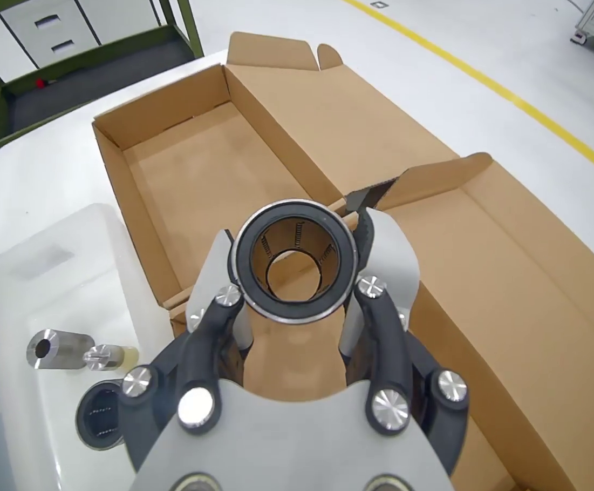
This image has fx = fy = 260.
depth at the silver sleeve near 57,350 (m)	0.250
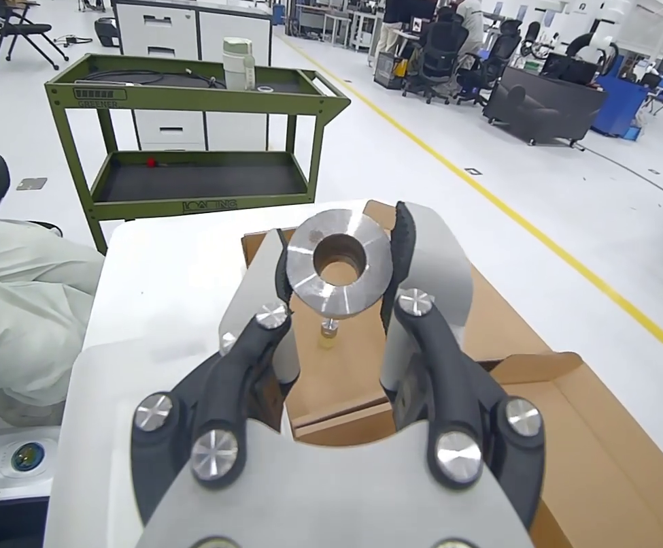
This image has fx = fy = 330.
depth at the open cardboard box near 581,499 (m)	0.337
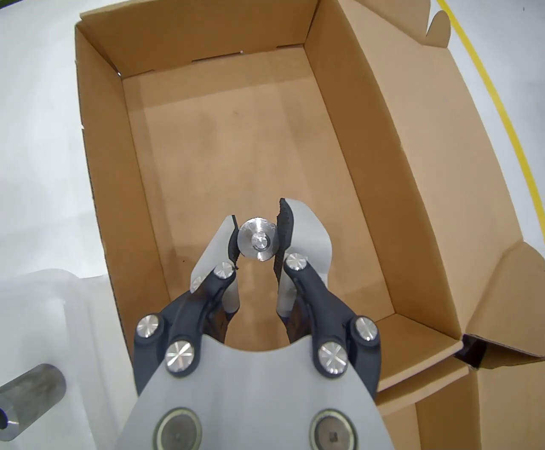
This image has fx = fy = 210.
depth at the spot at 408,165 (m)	0.147
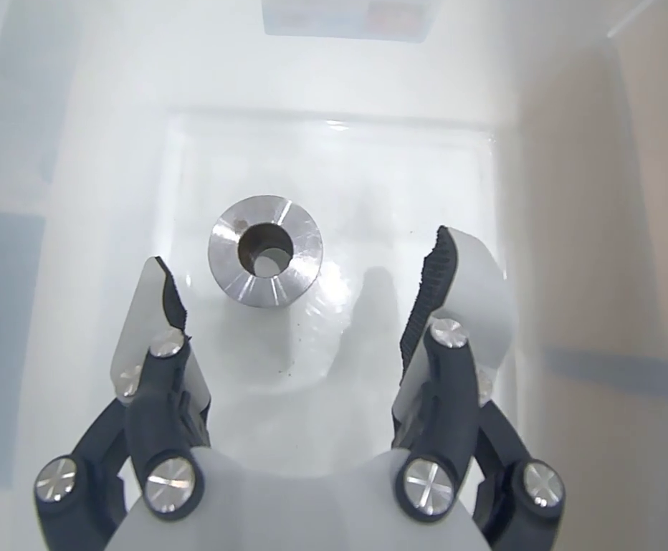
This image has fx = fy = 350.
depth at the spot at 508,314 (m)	0.091
